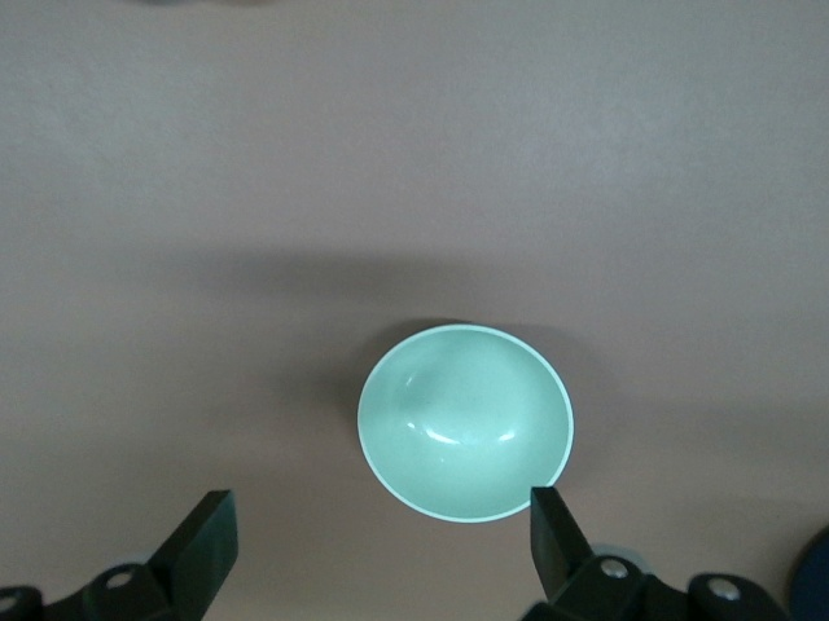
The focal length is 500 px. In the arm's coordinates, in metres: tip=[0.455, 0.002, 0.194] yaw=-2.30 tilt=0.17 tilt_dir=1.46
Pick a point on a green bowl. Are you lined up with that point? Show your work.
Green bowl: pixel (464, 417)
Spot straight below the gripper: (436, 343)
Offset right in the image ≈ 0.019 m
Offset up in the image ≈ -0.057 m
Image right, in the arm's axes = (cos(yaw), sin(yaw)) = (cos(-2.30), sin(-2.30)) = (-0.666, -0.746)
Image up, in the arm's axes = (-sin(yaw), cos(yaw)) = (0.746, -0.666)
Move = offset right × image right + offset up × image up = 0.019 × (-0.666, -0.746) + (-0.057) × (0.746, -0.666) = (-0.055, 0.024) m
Target = tip + move = (0.455, 0.002) + (-0.055, 0.024) = (0.400, 0.026) m
Distance to move = √((-0.055)² + 0.024²) = 0.060 m
Lined up (within 0.02 m)? 0.060 ≥ 0.02, so no
